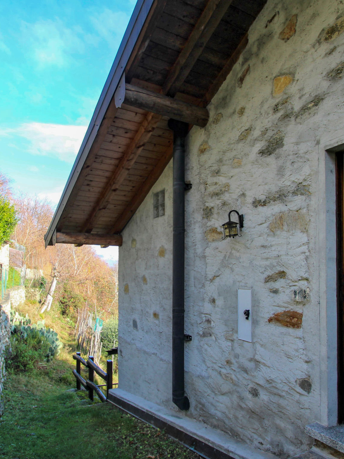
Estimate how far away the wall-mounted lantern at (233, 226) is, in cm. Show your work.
Edges: (233, 209), (233, 237)
Actual size ≈ 25.0 cm
Apparent size = 237 − 209 = 28 px
Focal length ≈ 360 px
Depth = focal length × actual size ÷ apparent size = 360 × 25.0 ÷ 28 = 321.4 cm
